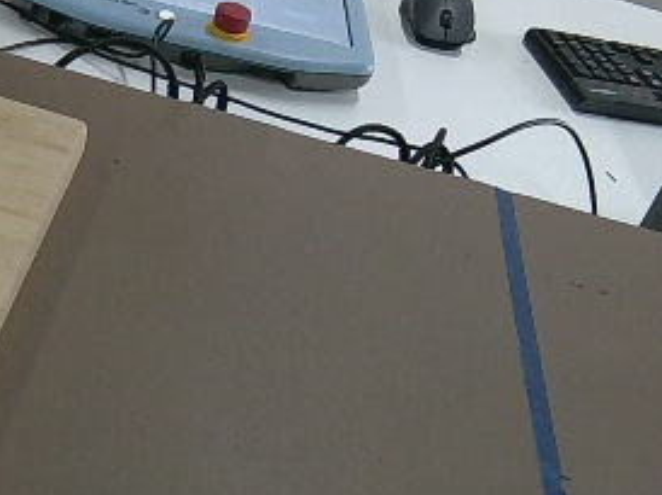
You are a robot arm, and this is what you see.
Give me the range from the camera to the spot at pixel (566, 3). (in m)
1.25 m.
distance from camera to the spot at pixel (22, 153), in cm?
51 cm.
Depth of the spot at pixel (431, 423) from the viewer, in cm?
48 cm.
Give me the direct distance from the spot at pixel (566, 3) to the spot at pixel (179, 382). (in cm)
92 cm.
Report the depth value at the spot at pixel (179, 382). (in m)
0.45 m.
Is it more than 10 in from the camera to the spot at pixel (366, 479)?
Yes.
